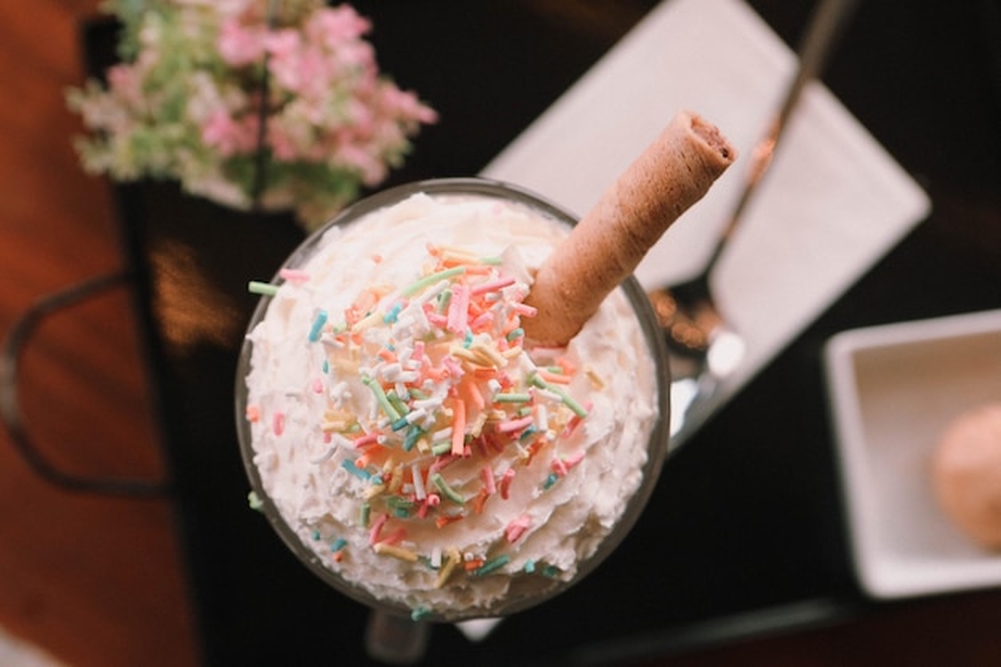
depth of the dessert drink
(in inches) Roughly is fine. 10 in
Depth-wise, the rolled wafer stick or the glass cup: which comes first? the rolled wafer stick
How big is the depth gap between the point at <929, 186> and the point at <437, 525>? (in inches) Roughly is fine. 5 in
I need the depth offset of the point at <179, 207> relative to the green sprinkle at <432, 280>, please. (in inches) Roughly is fine. 5 in
Is the point at <368, 389> less than 22 in out from the lens? yes
